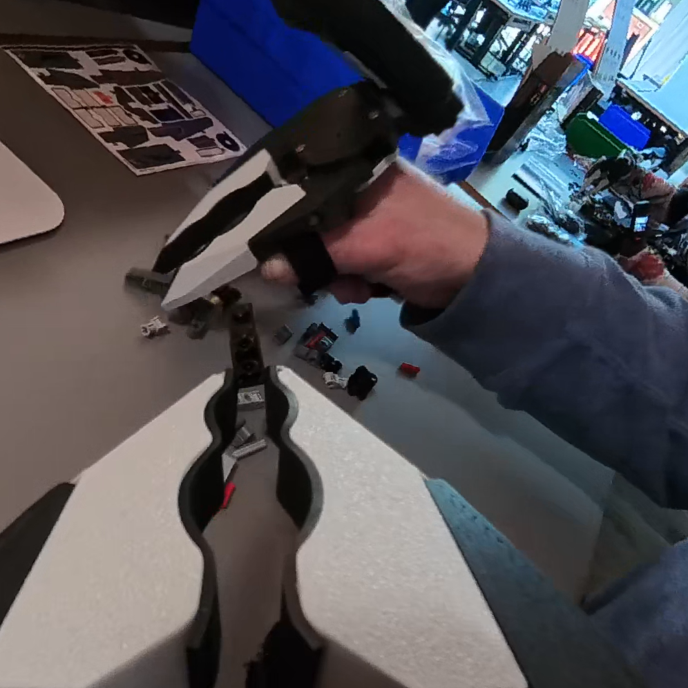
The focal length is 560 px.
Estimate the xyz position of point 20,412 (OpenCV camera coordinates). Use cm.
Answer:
(-15.1, 3.3, 23.6)

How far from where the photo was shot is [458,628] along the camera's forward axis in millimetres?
68

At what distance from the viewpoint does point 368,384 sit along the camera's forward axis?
0.375 meters

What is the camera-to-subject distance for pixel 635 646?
284 mm

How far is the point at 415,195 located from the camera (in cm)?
33.3

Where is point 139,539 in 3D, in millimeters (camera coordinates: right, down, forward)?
(-30, 29, 75)

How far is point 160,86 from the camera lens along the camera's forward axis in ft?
1.750

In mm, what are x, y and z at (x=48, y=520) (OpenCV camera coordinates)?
(-46, 27, 77)

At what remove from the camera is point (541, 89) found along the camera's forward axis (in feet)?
6.241

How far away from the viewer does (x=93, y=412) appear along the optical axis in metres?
0.258

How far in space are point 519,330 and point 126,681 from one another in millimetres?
319

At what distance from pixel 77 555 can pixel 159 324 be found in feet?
0.847

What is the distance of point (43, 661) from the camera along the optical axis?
5.6 cm

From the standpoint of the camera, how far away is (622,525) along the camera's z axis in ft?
6.601
